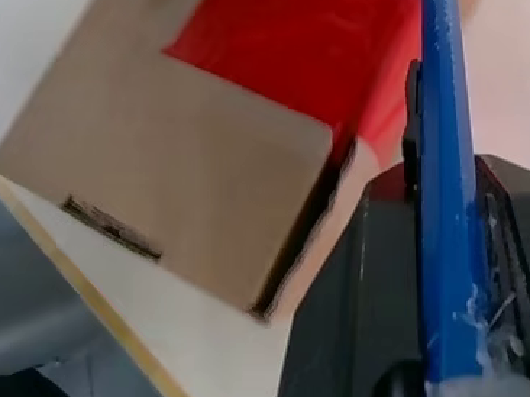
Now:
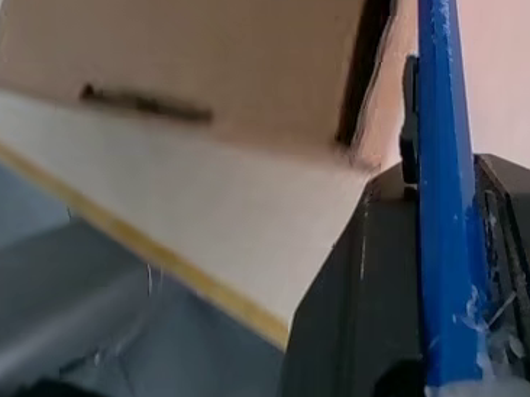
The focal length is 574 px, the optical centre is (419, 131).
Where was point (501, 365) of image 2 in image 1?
on the gripper
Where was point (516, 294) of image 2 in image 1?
on the gripper
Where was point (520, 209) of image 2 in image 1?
on the gripper
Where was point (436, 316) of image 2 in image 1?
on the gripper
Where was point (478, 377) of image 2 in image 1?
on the gripper
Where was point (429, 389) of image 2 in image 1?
on the gripper
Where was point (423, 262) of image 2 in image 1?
on the gripper
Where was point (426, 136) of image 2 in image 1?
on the gripper
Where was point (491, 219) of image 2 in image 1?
on the gripper
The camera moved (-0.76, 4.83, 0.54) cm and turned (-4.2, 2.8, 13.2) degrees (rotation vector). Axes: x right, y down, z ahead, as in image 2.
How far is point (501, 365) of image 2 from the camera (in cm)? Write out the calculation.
Same point in image 1: it moves with the camera, so can't triangulate
Estimated depth ≈ 5.8 cm
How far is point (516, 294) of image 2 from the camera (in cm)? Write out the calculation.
Same point in image 1: it moves with the camera, so can't triangulate
Estimated depth ≈ 6.2 cm
